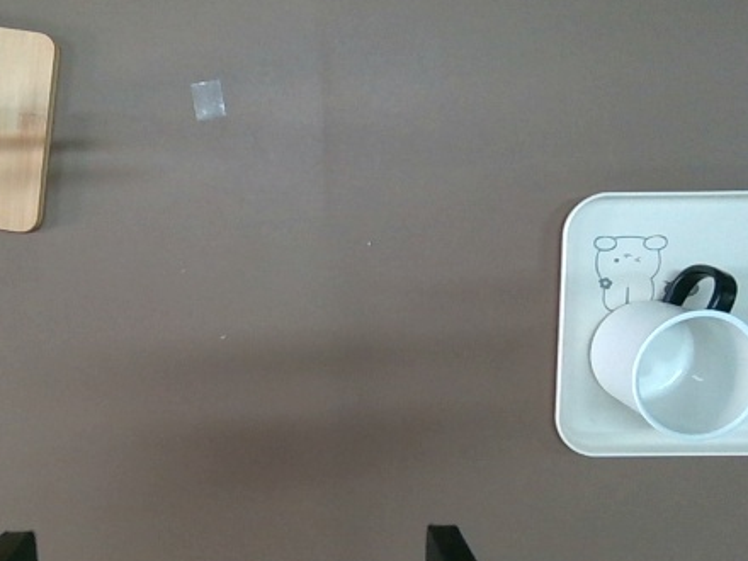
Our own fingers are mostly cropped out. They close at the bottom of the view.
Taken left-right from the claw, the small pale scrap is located 45 mm to the left.
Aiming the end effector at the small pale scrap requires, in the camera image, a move up.
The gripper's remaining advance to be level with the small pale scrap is 384 mm.
